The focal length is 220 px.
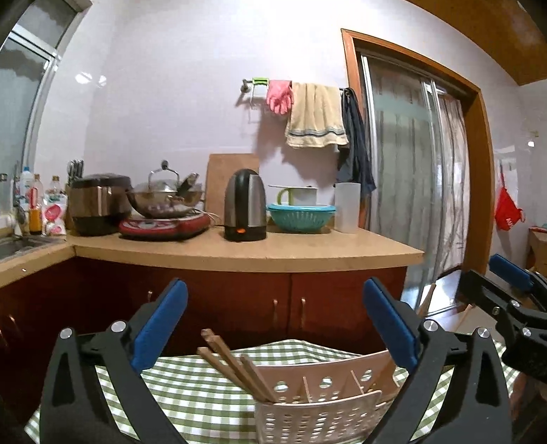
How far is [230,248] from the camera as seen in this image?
1.928 feet

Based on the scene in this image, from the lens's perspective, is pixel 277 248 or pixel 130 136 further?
pixel 130 136

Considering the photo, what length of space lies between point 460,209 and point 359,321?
1.74 m

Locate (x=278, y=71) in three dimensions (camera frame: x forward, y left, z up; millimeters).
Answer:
(991, -25, 829)

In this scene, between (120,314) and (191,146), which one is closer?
(120,314)

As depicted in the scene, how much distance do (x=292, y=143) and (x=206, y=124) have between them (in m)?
0.46

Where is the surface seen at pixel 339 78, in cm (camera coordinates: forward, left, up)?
(100.6, -37.5, 81.8)

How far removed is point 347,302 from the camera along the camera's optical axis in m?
0.56

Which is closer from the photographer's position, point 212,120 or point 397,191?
point 212,120

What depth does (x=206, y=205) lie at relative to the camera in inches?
39.64

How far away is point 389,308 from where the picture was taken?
0.08m

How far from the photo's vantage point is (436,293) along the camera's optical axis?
5.033ft

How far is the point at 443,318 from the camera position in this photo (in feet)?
4.22

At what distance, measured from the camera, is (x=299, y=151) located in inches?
41.45

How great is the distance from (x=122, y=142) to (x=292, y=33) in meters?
1.21

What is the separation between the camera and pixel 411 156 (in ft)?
4.43

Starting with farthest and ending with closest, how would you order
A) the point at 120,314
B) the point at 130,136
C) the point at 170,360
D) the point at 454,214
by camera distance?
the point at 454,214 → the point at 130,136 → the point at 120,314 → the point at 170,360

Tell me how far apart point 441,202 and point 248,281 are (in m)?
1.52

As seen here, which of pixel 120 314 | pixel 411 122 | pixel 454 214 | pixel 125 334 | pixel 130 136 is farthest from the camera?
pixel 454 214

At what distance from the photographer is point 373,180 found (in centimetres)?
103.2

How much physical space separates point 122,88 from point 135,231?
108.1 centimetres

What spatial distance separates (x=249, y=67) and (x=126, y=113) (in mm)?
778

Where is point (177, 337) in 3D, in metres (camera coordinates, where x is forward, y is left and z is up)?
(0.543, 0.288, -0.347)
